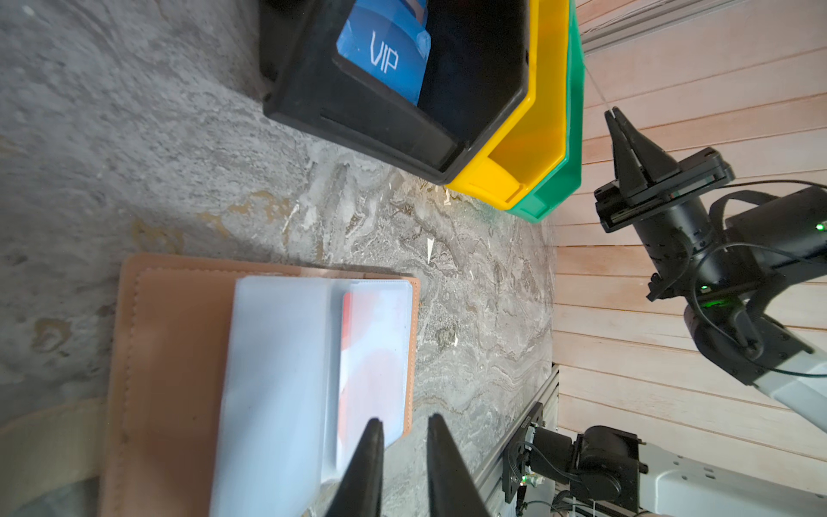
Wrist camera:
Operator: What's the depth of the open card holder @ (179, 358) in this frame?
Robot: approx. 3.9 inches
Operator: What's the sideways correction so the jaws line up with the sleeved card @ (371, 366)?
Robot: left by 0.8 inches
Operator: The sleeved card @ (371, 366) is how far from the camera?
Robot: approx. 6.5 inches
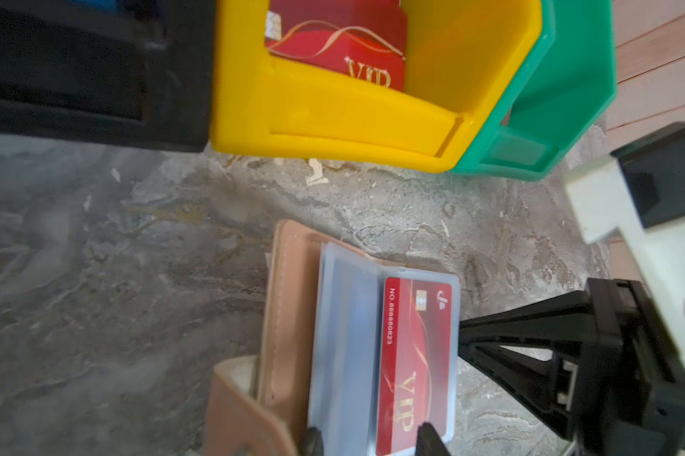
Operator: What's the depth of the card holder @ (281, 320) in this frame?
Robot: approx. 3.8 inches
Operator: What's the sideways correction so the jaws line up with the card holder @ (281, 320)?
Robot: left by 1.1 inches
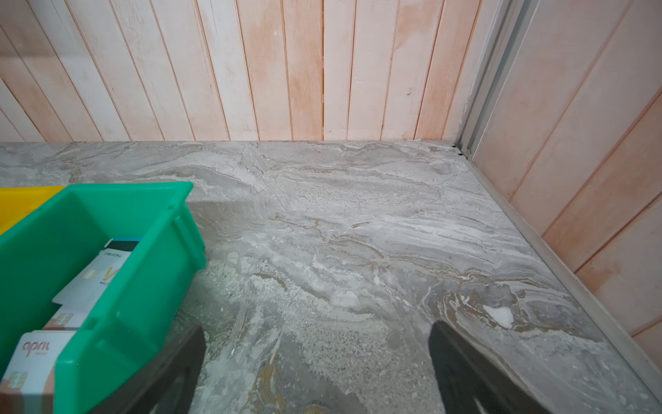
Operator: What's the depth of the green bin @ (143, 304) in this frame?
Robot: approx. 6.3 inches
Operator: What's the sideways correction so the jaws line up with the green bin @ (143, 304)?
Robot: left by 4.8 inches
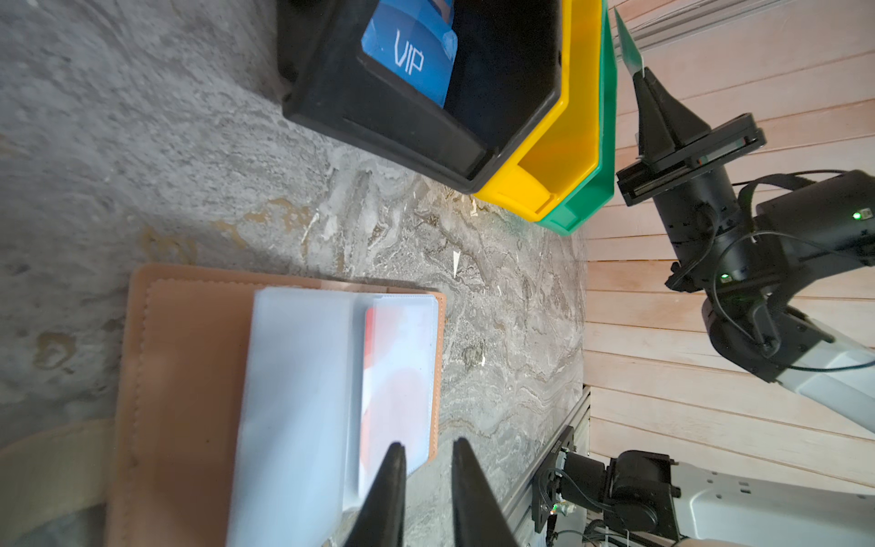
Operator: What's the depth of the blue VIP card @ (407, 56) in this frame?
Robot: approx. 5.9 inches
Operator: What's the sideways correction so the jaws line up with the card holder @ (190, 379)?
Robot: left by 2.9 inches
